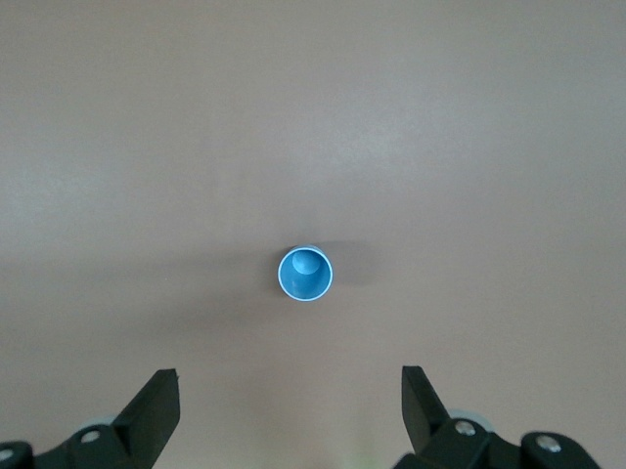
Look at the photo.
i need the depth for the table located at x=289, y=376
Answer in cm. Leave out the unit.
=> 67.8
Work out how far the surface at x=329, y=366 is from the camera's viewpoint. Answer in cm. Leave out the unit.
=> 67.4
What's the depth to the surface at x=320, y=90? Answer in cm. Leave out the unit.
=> 60.7
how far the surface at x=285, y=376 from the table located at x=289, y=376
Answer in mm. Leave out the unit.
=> 7
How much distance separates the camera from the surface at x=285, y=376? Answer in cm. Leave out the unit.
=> 67.8
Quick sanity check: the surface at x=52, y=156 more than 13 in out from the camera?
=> Yes
